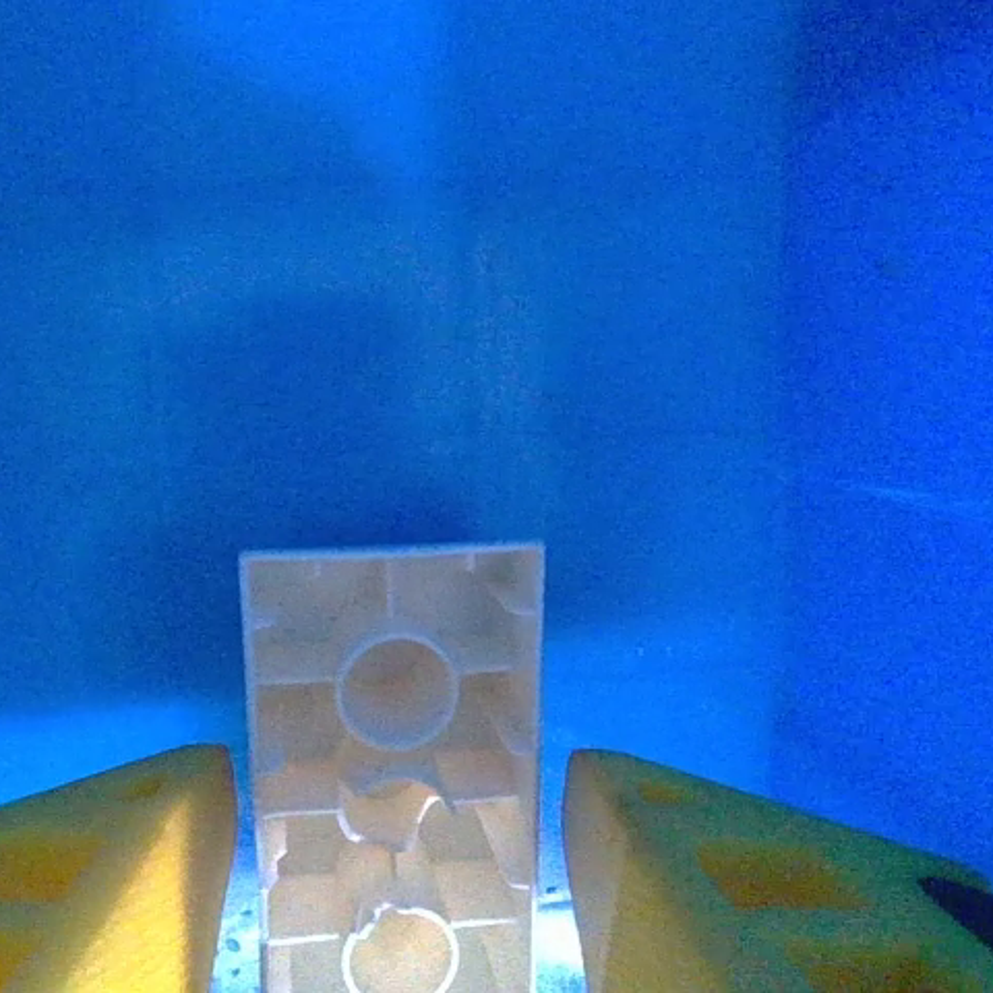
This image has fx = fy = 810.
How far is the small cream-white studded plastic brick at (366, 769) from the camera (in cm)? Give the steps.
Actual size ≈ 3.1 cm
Edge pixels: (251, 769), (536, 769)
Size in the image = 536 − 251 = 285 px
Depth = focal length × actual size ÷ size in the image = 810 × 3.1 ÷ 285 = 8.8 cm
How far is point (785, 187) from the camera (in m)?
0.103
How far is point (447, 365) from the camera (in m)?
0.103
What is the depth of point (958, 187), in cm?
8.1
